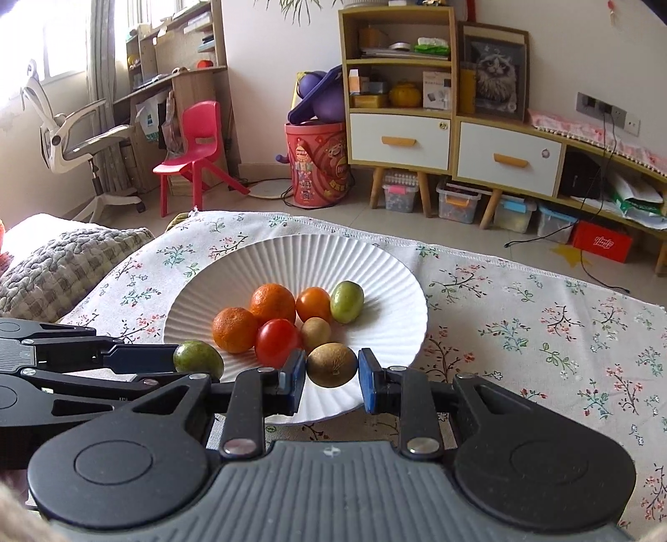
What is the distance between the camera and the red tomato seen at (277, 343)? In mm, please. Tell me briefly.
Around 211 millimetres.
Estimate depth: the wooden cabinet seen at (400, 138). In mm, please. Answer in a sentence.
That's 960 millimetres.
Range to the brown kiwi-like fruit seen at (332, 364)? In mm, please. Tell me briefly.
Somewhere near 126 millimetres.
